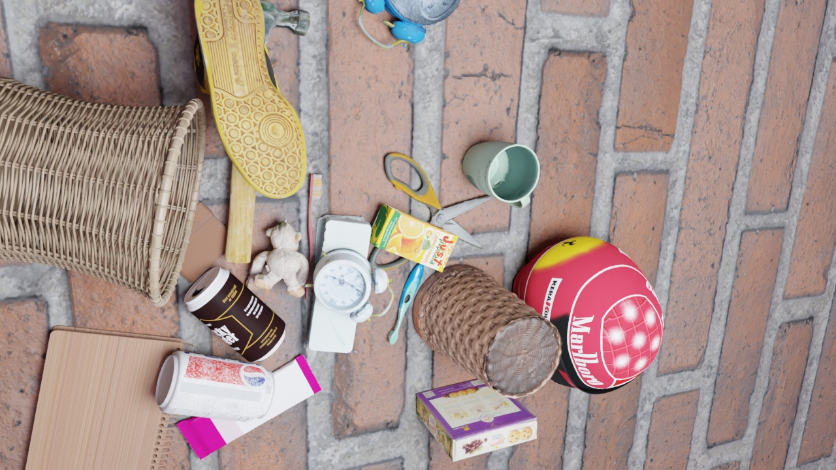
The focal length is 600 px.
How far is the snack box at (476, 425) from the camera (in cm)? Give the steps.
Edge pixels: (428, 431), (523, 405)
Actual size parallel to the image plane ≈ 15.6 cm
Apparent size = √((523 − 428)² + (431 − 405)²) = 98 px
Distance from the camera = focal length × actual size / apparent size = 600 × 15.6 / 98 = 95.5 cm
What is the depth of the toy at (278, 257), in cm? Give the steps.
Edge pixels: (288, 223), (288, 294)
Actual size parallel to the image plane ≈ 9.6 cm
Apparent size = 294 − 223 = 71 px
Distance from the camera = focal length × actual size / apparent size = 600 × 9.6 / 71 = 81.1 cm
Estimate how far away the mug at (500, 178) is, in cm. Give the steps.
Edge pixels: (462, 169), (539, 169)
Actual size parallel to the image plane ≈ 11.5 cm
Apparent size = 539 − 462 = 77 px
Distance from the camera = focal length × actual size / apparent size = 600 × 11.5 / 77 = 89.6 cm
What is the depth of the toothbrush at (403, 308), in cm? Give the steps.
Edge pixels: (420, 264), (388, 341)
Actual size parallel to the image plane ≈ 13.1 cm
Apparent size = √((420 − 388)² + (341 − 264)²) = 83 px
Distance from the camera = focal length × actual size / apparent size = 600 × 13.1 / 83 = 94.7 cm
